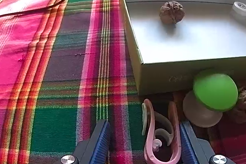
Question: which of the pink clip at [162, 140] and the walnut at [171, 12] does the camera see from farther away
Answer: The walnut.

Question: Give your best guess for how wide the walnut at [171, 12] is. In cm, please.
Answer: About 2.7 cm.

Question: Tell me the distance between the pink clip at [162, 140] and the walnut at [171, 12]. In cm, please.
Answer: About 13.1 cm.

